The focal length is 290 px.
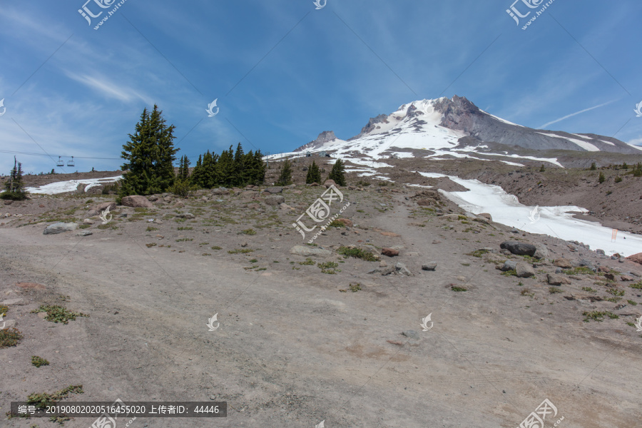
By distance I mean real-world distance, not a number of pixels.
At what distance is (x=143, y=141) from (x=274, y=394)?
32.6 m

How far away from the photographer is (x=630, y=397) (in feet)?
19.0

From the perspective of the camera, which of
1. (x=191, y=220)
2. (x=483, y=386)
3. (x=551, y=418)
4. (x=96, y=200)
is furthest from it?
(x=96, y=200)

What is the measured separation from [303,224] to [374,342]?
662 inches

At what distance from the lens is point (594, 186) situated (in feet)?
149

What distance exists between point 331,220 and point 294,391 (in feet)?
66.7

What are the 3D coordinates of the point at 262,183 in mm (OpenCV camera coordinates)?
(-12522, -6451, 61000)

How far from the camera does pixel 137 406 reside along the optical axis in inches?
181

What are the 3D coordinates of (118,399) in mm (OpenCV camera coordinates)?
(-3302, 3012, 4664)

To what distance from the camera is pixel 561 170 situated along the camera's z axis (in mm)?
60688

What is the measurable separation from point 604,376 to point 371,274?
8641mm

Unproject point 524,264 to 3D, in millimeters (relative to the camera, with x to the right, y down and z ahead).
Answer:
(10634, 2626, 14969)

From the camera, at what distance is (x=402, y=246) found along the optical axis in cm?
2027

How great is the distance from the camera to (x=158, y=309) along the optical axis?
865cm

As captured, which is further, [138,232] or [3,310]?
[138,232]

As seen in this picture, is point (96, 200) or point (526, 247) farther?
point (96, 200)

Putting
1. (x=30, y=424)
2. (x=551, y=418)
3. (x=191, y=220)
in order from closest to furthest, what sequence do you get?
(x=30, y=424)
(x=551, y=418)
(x=191, y=220)

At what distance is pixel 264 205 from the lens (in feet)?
97.8

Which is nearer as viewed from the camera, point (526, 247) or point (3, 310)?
point (3, 310)

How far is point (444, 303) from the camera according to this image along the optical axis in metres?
11.2

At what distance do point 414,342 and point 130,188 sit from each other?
3310 cm

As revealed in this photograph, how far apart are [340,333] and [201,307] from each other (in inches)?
181

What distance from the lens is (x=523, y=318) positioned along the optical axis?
997 cm
